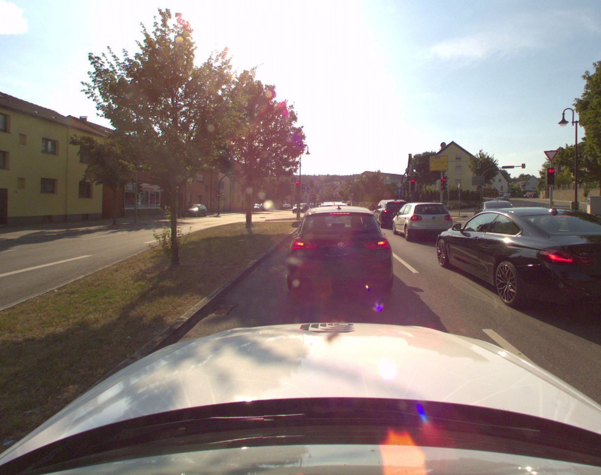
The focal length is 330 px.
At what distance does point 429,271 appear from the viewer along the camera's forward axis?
6979mm

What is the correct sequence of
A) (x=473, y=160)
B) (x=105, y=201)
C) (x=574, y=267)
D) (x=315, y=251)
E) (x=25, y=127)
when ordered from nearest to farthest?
(x=574, y=267) → (x=315, y=251) → (x=25, y=127) → (x=105, y=201) → (x=473, y=160)

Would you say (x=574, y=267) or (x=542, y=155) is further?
(x=542, y=155)

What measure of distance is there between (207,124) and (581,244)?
595cm

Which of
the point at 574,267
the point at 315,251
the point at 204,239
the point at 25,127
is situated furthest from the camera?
the point at 25,127

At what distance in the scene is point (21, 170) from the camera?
21.6m

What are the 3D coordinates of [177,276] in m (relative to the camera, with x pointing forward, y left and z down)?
(6.39, 2.26, 0.69)

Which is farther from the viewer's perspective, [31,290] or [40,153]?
[40,153]

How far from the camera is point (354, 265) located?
16.6 feet

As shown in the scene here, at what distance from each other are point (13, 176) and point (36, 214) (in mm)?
2905

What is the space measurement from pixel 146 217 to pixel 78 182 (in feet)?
26.7

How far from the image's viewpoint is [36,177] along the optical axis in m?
22.7

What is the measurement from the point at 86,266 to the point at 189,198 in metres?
40.2

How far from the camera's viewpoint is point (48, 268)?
27.2 feet

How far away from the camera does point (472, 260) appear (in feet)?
24.1

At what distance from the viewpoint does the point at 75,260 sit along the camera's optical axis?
947 cm

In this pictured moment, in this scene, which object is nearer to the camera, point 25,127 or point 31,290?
point 31,290

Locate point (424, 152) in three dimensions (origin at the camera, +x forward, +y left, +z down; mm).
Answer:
(52626, -21149, -14088)

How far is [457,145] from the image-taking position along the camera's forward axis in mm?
64359

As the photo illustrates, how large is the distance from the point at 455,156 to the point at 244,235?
6346cm

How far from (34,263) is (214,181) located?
47.7m

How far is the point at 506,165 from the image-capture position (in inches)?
1892

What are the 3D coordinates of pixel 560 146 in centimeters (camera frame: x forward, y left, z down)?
(2441, -2120, -721)
